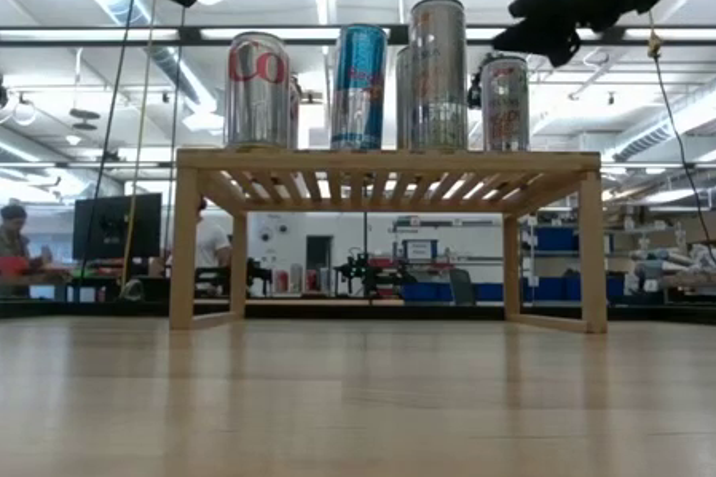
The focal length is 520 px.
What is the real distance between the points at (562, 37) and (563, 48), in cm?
1.1
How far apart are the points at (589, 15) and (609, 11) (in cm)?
1.8
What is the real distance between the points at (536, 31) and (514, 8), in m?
0.077
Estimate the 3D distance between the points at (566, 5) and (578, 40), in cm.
11.1
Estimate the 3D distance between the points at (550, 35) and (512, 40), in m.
0.039
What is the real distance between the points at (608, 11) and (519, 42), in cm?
7.7
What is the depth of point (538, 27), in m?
0.489
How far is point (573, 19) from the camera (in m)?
0.494
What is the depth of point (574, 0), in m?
0.412
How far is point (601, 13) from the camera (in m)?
0.469
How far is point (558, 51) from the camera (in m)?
0.495
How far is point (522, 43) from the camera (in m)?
0.483
